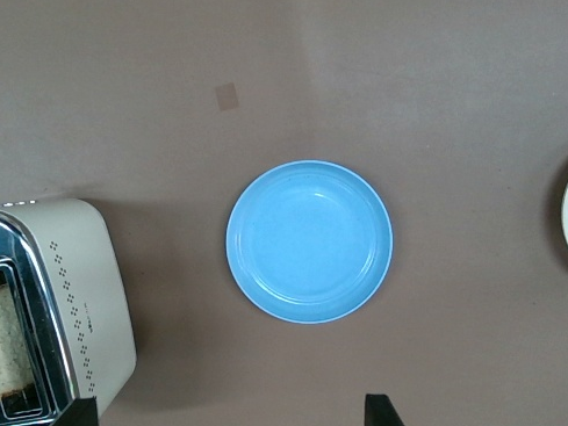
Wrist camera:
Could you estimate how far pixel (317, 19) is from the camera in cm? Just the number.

53.9

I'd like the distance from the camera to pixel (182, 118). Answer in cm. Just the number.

54.7

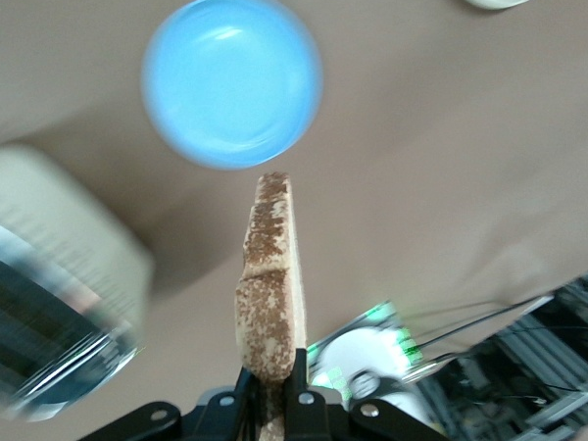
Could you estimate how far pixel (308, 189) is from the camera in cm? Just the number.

56.8

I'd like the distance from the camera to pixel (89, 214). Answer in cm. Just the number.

46.4

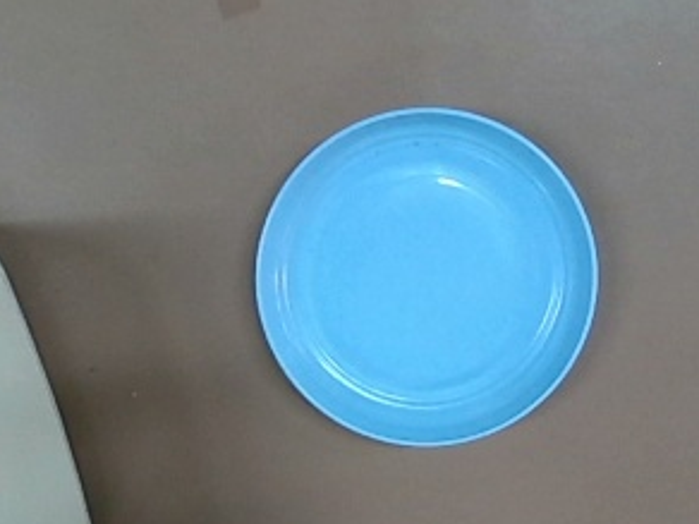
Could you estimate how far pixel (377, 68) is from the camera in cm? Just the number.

55.2

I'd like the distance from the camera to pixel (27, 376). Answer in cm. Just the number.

53.2

